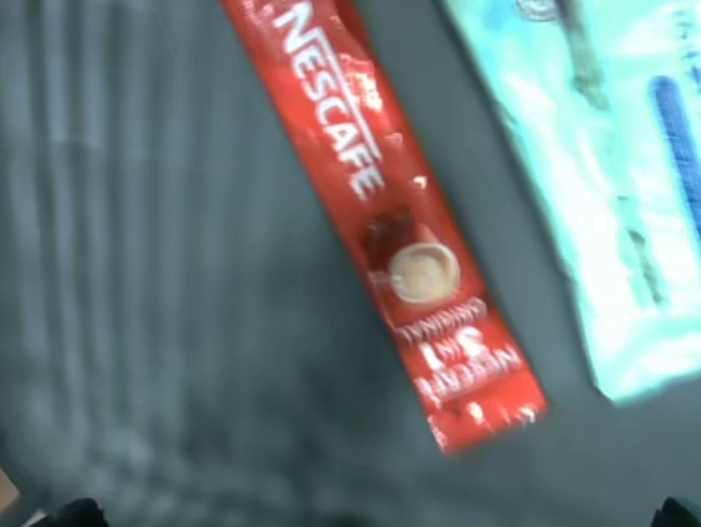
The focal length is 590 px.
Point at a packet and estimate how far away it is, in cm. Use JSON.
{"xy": [302, 36], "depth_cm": 14.8}
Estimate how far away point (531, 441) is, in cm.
18.1
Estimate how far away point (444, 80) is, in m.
0.149
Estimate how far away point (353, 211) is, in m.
0.162
